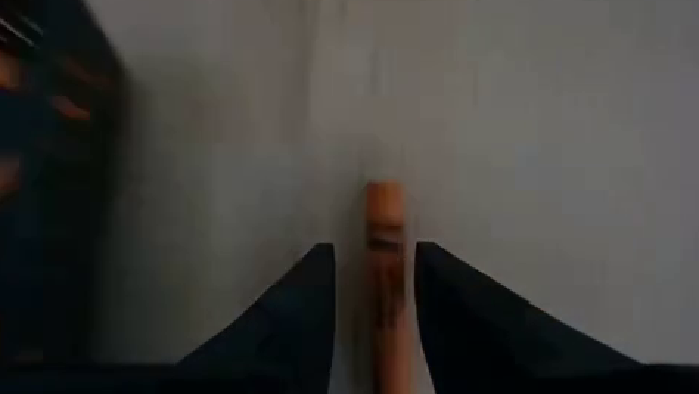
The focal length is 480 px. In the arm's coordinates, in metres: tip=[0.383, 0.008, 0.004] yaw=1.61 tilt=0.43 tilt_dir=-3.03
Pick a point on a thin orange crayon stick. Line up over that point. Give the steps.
Thin orange crayon stick: pixel (385, 278)
Where the gripper would land: (377, 256)
Gap right in the picture ≈ 0.002 m
Gap up in the picture ≈ -0.005 m
Picture right, in the arm's axes = (cos(yaw), sin(yaw)) = (cos(1.61), sin(1.61)) = (-0.039, 0.999)
Picture up, in the arm's axes = (-sin(yaw), cos(yaw)) = (-0.999, -0.039)
Move = gap right * picture right + gap up * picture up = 0.002 * (-0.039, 0.999) + (-0.005) * (-0.999, -0.039) = (0.005, 0.002) m
Goal = tip + move = (0.383, 0.008) + (0.005, 0.002) = (0.388, 0.010) m
Length of the move = sqrt(0.005^2 + 0.002^2) = 0.005 m
Lined up before the move (within 0.02 m)? 0.005 < 0.02, so yes
